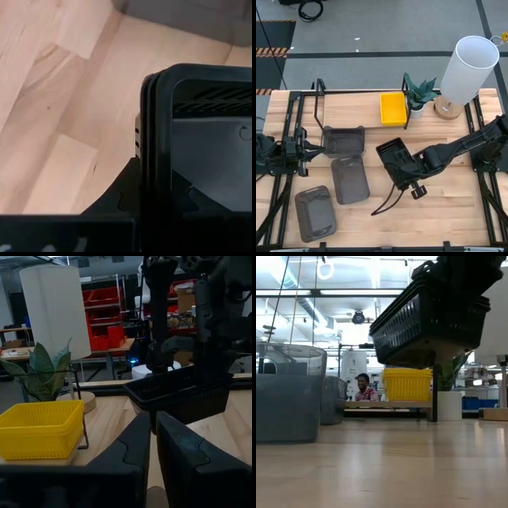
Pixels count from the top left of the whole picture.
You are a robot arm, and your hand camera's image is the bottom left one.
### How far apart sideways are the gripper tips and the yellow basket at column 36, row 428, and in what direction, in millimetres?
Looks like 178 millimetres to the left.

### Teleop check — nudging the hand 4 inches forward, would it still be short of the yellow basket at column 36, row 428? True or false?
true

